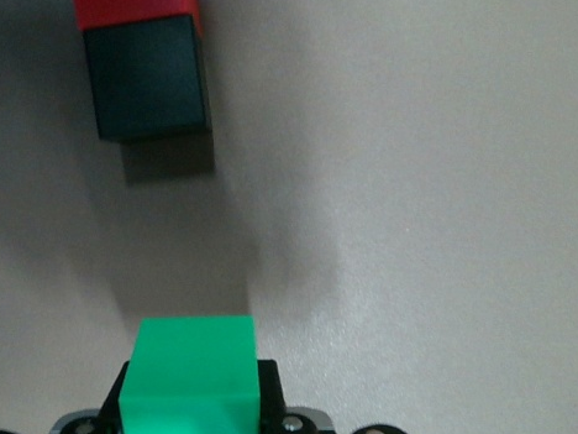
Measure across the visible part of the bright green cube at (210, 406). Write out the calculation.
Real span: about 3.3 cm
Opposite edges: (120, 406), (259, 406)
Apparent span = 259 - 120 = 139 px
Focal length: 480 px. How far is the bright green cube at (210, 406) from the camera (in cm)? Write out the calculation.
Depth = focal length * real span / apparent span = 480 * 3.3 / 139 = 11.4 cm
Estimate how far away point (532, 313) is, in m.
0.182
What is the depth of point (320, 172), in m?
0.180
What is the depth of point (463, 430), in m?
0.187
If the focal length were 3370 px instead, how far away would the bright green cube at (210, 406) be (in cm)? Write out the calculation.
Depth = focal length * real span / apparent span = 3370 * 3.3 / 139 = 80.0 cm
